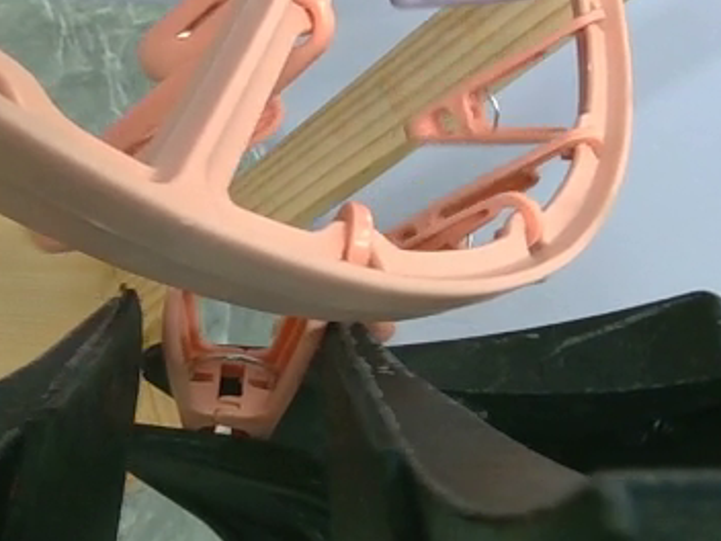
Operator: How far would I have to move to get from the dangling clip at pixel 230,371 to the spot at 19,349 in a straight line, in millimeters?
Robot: 378 millimeters.
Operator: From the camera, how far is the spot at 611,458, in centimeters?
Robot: 17.8 centimeters.
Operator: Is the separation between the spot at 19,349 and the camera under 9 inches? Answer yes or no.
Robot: No.
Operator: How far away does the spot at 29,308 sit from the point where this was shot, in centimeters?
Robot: 51.0 centimeters.
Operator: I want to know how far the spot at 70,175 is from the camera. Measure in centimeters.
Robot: 9.2 centimeters.
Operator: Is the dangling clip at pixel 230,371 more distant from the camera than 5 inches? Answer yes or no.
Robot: Yes.
